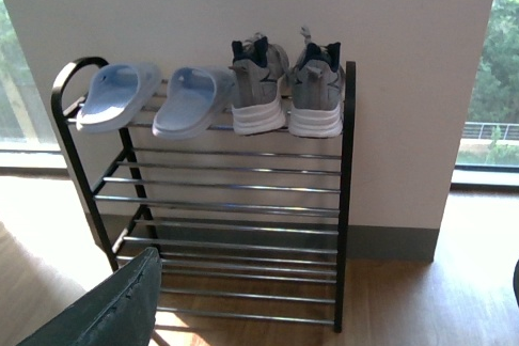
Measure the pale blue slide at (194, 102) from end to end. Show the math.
Actual size ~ 12.4 cm
Endpoints: (180, 138), (209, 66)
Size in pixels = sqrt((209 - 180)**2 + (138 - 66)**2) = 78 px
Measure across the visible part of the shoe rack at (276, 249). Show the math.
Actual size ~ 51.6 cm
Endpoints: (80, 191), (349, 197)
Size in pixels = sqrt((349 - 80)**2 + (197 - 191)**2) = 269 px
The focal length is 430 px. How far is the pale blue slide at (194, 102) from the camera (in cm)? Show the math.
Distance = focal length * actual size / size in pixels = 430 * 12.4 / 78 = 68.4 cm
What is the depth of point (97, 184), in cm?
89.1
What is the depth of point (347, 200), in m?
0.739
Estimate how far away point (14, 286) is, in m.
1.077
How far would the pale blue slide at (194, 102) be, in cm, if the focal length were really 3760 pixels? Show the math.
Distance = focal length * actual size / size in pixels = 3760 * 12.4 / 78 = 597.7 cm
